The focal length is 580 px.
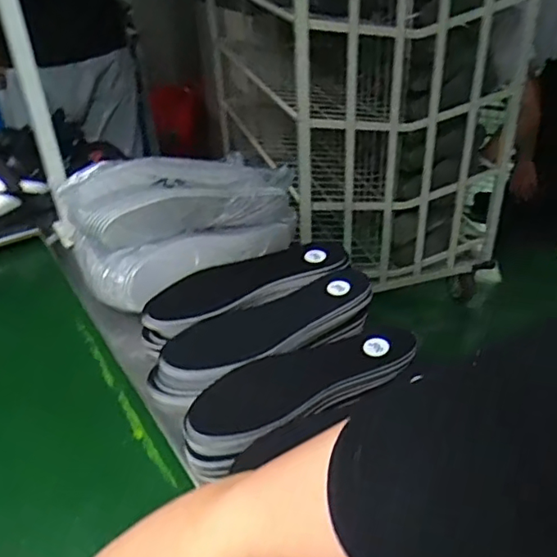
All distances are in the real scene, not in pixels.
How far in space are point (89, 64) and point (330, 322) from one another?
1368 mm

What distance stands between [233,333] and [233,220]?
19.6 cm

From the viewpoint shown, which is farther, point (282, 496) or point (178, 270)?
point (178, 270)

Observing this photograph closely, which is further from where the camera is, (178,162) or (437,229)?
(437,229)

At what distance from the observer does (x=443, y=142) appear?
1680mm

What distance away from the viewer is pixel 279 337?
2.227 feet

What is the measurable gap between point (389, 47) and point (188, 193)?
1058mm

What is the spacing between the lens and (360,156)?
203.8 centimetres

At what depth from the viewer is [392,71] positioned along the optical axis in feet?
5.682

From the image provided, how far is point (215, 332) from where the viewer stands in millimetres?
671

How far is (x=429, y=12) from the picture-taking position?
1.542 m

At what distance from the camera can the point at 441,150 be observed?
5.563 ft

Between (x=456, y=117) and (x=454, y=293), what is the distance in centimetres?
61.9

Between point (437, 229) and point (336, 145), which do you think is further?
point (336, 145)

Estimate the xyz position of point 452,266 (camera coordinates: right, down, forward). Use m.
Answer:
(0.574, -0.039, 1.916)

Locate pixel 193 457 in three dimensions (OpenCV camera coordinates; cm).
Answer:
(-8.1, 17.0, 55.1)

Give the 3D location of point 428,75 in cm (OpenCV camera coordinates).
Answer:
(42.6, -57.5, 164.7)

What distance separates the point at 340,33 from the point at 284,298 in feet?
3.296

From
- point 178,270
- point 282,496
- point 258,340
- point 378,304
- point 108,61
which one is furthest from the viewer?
point 378,304

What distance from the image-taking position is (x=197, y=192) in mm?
736

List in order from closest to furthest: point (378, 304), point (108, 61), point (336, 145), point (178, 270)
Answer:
point (178, 270) < point (108, 61) < point (378, 304) < point (336, 145)

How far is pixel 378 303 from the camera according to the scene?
1.899 m

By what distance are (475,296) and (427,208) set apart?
448mm
